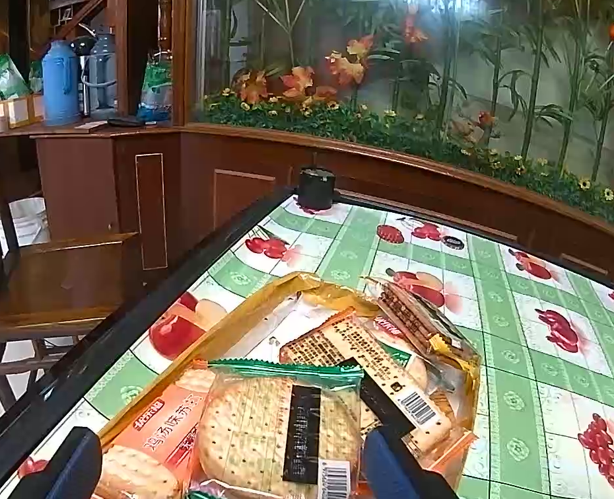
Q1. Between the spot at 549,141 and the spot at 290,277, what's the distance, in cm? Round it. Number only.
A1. 129

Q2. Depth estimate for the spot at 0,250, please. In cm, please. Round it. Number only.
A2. 78

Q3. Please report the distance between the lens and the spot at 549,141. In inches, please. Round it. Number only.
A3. 47

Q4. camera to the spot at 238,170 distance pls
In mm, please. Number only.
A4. 1392

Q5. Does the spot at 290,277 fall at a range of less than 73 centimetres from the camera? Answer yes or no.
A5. yes

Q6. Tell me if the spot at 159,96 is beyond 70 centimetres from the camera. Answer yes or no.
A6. yes

